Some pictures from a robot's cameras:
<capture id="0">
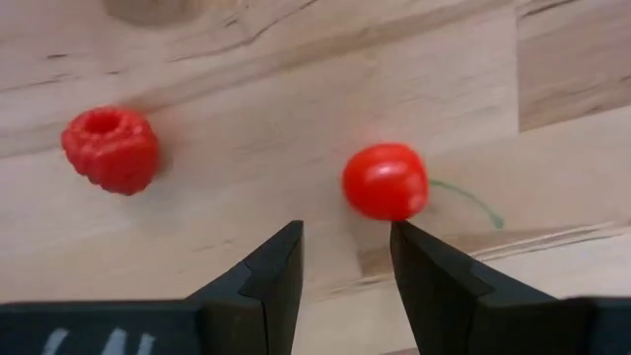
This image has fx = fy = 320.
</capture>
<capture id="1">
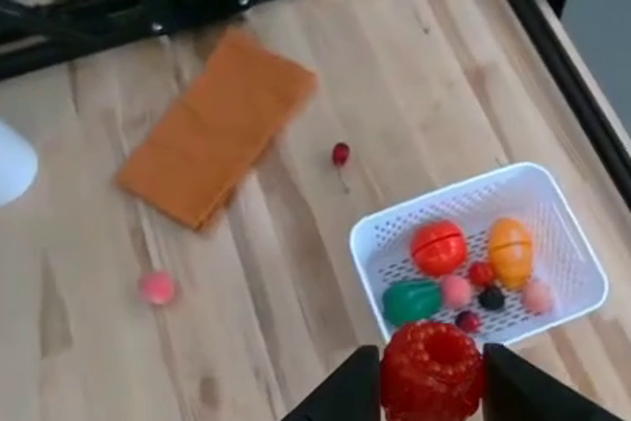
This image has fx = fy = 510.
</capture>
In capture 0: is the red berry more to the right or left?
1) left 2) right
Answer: 1
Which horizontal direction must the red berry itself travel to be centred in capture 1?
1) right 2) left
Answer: 2
